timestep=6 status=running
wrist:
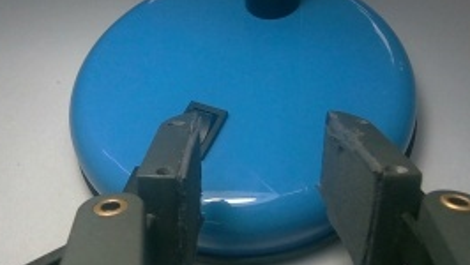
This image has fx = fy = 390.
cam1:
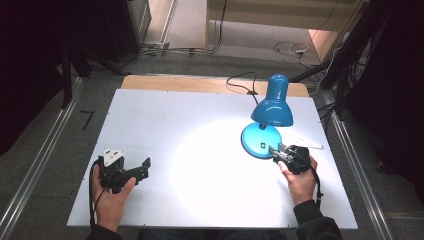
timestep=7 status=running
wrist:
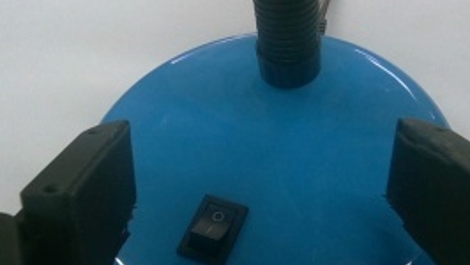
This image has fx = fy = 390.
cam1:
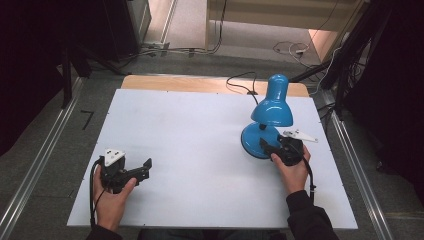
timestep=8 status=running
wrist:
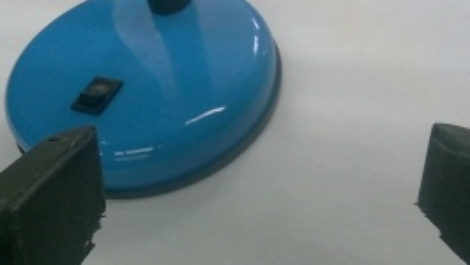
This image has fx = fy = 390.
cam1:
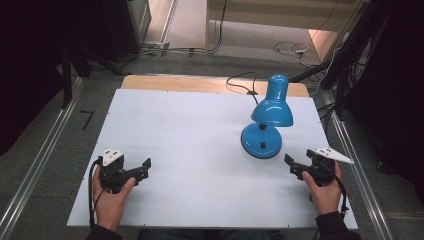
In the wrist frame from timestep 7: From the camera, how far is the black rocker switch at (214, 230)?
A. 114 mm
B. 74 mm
A
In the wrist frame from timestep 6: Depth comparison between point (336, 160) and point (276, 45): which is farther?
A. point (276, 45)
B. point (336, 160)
A
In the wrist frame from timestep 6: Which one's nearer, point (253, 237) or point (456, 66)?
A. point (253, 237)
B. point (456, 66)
A
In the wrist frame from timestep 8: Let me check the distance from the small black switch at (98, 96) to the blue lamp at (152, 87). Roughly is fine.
24 mm
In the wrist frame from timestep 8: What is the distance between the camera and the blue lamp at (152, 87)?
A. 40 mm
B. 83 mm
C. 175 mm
C
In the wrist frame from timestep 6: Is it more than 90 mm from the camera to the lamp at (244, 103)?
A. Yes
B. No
A
